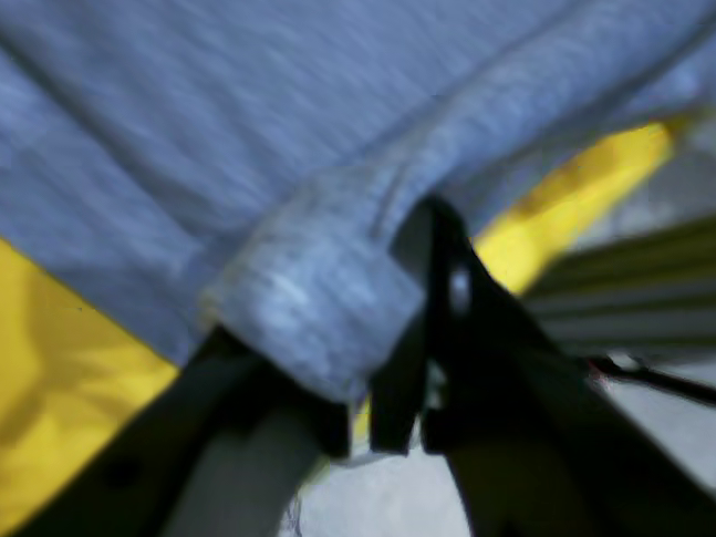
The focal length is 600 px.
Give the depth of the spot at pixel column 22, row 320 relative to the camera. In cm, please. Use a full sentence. Along the camera's viewing axis, the spot at pixel column 22, row 320 is 19.5cm out.
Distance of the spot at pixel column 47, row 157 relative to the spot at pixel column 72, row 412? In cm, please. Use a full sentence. The estimated distance from the spot at pixel column 47, row 157 to the spot at pixel column 72, row 412 is 8.3cm.
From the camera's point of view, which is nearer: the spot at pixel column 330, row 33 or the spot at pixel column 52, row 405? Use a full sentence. Between the spot at pixel column 330, row 33 and the spot at pixel column 52, row 405, the one closer to the camera is the spot at pixel column 52, row 405.
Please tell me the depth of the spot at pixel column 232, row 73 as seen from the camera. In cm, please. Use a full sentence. The distance from the camera to the spot at pixel column 232, row 73 comes out to 22.0cm.
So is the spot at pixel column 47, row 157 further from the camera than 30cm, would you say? Nope.
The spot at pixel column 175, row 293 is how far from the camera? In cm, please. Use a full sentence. The range from the camera to the spot at pixel column 175, row 293 is 20.1cm.
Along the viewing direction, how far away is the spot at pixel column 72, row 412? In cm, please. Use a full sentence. The scene depth at the spot at pixel column 72, row 412 is 19.5cm.
